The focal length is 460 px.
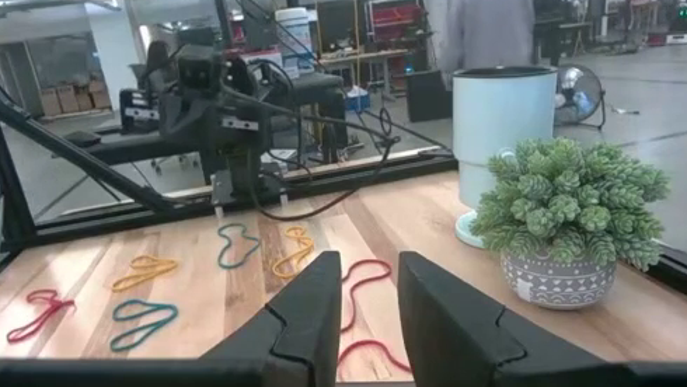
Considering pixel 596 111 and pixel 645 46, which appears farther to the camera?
pixel 645 46

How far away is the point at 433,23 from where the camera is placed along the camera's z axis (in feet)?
13.217

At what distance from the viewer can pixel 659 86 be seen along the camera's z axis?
4.283 meters

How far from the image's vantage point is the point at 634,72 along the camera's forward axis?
437.7cm

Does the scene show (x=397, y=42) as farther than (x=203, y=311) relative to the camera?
Yes

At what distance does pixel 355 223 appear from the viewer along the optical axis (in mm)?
639

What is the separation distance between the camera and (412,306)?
9.3 centimetres

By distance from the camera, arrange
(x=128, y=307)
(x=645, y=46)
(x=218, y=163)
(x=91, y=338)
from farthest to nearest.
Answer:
(x=645, y=46) > (x=218, y=163) > (x=128, y=307) > (x=91, y=338)

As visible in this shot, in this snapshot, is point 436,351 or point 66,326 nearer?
point 436,351

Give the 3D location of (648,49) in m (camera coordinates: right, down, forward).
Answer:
(2.816, -1.329, 4.273)

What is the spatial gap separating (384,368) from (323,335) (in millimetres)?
315

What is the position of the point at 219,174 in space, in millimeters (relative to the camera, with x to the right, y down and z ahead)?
(-220, -34, 800)

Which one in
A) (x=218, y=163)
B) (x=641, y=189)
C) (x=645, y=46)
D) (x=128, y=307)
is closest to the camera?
(x=641, y=189)

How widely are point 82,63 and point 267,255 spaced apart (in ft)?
13.450

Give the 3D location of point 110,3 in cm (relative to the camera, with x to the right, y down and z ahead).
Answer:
(-198.4, -161.4, 376.5)

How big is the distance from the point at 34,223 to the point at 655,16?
16.638 ft

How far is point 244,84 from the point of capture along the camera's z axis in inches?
26.59

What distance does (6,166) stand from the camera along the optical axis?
0.654 m

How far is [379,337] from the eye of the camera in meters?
0.396

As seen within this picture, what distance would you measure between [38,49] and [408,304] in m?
4.638

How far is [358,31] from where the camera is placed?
393.9 centimetres

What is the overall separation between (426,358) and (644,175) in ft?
1.170

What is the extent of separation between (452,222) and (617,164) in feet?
0.842
